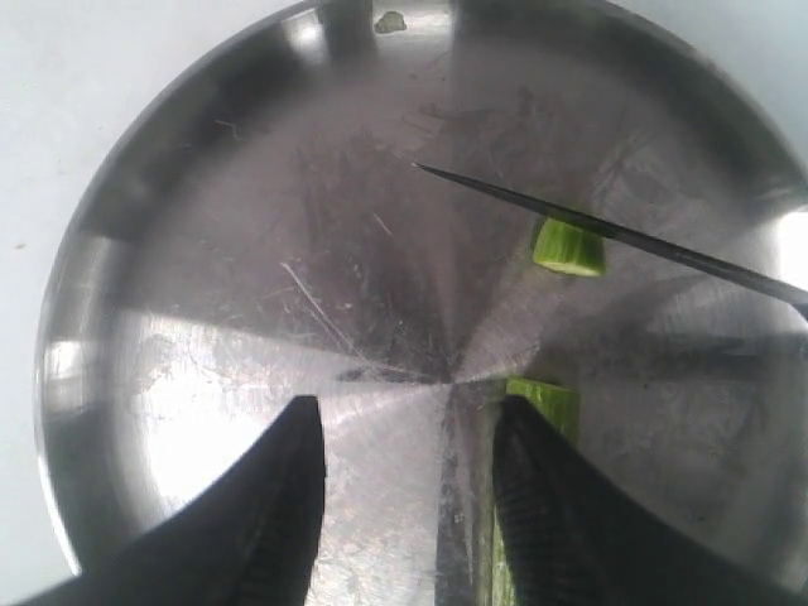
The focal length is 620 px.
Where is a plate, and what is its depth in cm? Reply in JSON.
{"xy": [259, 253], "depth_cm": 20.5}
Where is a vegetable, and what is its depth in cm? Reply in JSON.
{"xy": [564, 249], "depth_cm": 19.7}
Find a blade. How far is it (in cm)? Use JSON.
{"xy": [736, 274], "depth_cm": 20.6}
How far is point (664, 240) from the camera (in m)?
0.208
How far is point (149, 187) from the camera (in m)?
0.202
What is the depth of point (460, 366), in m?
0.204
